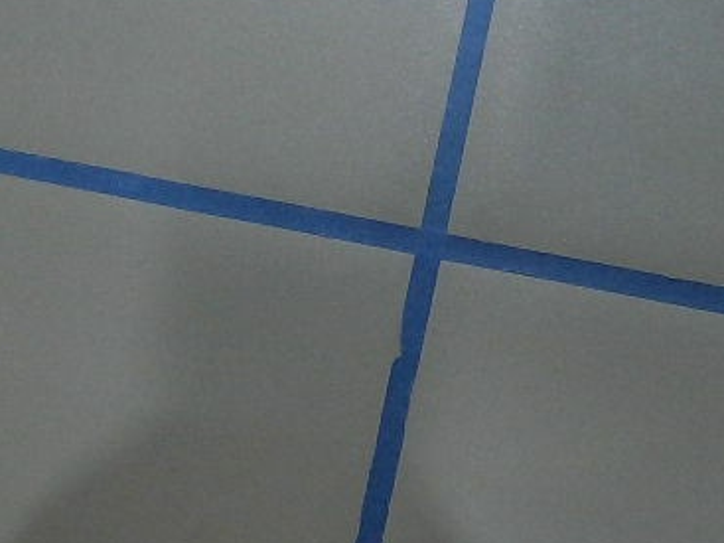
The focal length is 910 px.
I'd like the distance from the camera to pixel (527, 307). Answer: 33.9 cm.
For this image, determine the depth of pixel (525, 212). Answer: 34.1 cm.
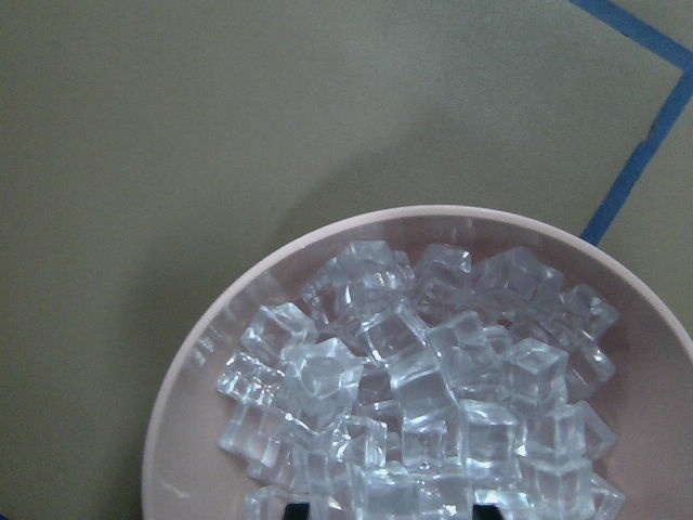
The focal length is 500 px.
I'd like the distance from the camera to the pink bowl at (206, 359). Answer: 18.8 cm.
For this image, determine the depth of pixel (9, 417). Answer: 27.4 cm.
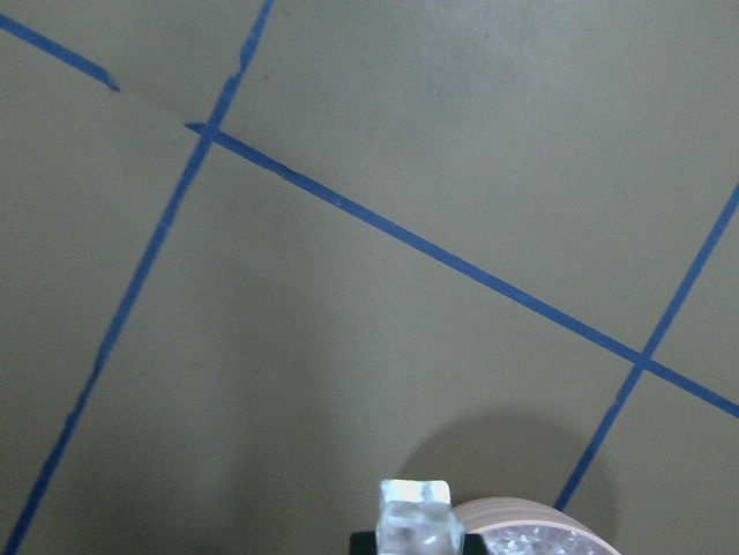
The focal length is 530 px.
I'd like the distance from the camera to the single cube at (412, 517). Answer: 16.0 cm.
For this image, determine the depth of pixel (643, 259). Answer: 44.4 cm.
